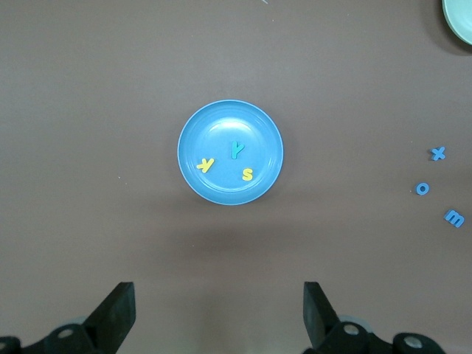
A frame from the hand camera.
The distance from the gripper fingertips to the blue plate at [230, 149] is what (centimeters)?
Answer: around 40.8 cm
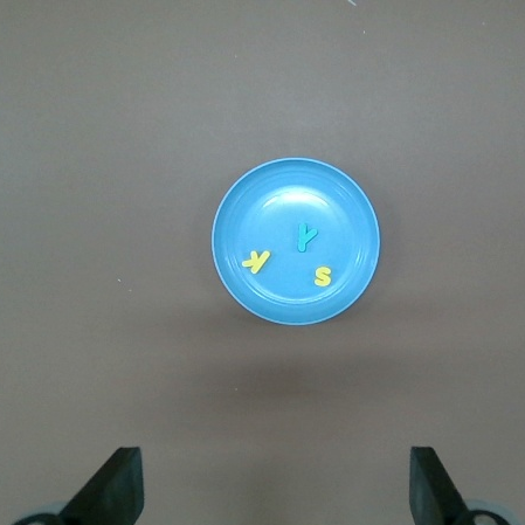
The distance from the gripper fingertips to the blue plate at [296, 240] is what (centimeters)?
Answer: around 40.7 cm
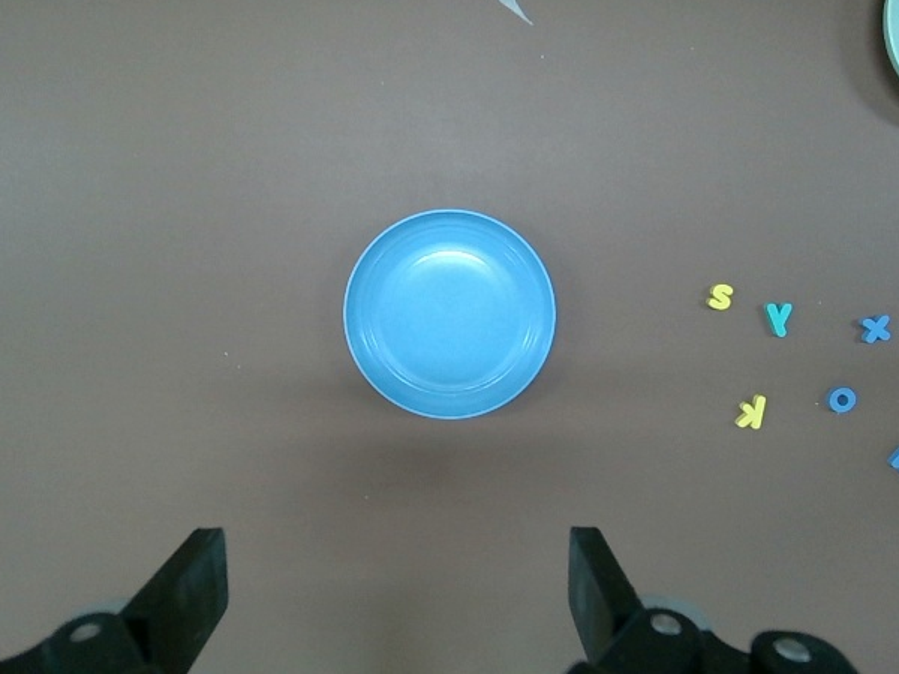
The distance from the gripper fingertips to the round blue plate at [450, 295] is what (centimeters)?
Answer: around 40.6 cm
